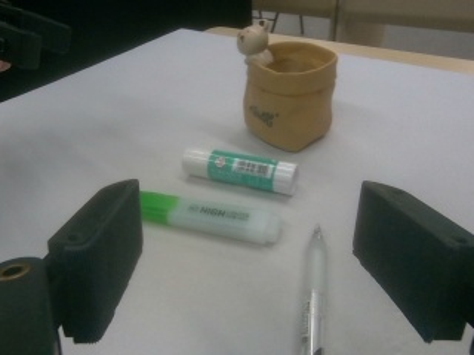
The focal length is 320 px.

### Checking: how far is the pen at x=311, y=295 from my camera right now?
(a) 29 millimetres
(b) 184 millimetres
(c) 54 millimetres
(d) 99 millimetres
b

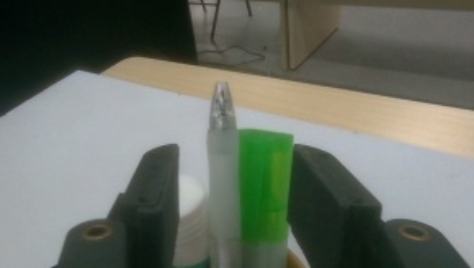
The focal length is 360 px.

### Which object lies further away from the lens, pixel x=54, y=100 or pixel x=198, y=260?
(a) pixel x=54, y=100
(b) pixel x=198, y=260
a

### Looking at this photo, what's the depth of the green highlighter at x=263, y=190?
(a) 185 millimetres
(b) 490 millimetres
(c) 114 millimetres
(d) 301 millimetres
c

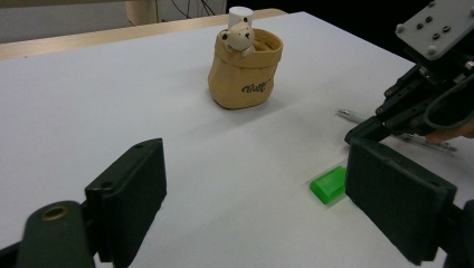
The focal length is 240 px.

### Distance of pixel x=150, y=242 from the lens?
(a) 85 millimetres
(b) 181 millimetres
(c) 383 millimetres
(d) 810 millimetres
b

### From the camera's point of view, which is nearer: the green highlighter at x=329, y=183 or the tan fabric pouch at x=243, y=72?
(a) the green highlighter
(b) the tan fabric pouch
a

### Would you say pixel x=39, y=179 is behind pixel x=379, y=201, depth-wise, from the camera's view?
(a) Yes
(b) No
a

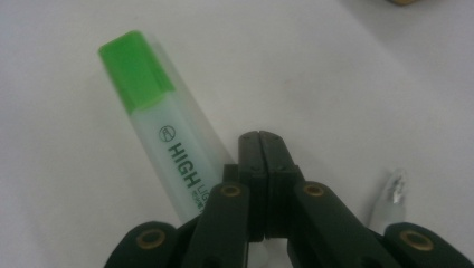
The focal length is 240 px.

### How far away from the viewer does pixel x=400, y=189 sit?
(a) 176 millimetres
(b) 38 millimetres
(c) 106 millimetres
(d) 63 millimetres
c

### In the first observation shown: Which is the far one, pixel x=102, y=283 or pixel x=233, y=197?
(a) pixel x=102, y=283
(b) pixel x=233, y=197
b

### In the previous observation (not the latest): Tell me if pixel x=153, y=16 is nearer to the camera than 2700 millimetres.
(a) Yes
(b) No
a

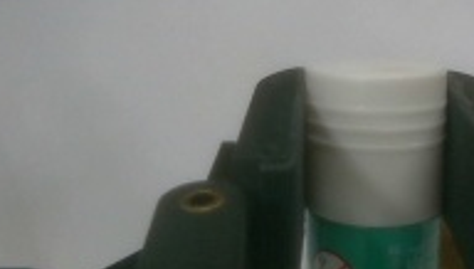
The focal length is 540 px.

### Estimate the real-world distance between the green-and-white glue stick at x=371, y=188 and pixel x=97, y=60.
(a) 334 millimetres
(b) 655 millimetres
a

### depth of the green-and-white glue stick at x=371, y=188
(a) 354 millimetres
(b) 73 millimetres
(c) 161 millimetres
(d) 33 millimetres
b

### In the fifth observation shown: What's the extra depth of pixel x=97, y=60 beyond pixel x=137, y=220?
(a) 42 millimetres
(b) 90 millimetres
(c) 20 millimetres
b

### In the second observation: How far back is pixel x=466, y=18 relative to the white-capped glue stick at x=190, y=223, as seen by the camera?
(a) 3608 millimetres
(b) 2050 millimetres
b

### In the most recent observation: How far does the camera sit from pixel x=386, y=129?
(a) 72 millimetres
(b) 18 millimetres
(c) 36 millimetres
a

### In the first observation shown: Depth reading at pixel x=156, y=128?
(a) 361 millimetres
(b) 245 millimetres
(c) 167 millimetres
a

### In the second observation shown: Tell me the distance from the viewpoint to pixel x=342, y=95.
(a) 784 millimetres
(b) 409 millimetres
b

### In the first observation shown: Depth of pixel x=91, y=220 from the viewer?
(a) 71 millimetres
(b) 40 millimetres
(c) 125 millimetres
a

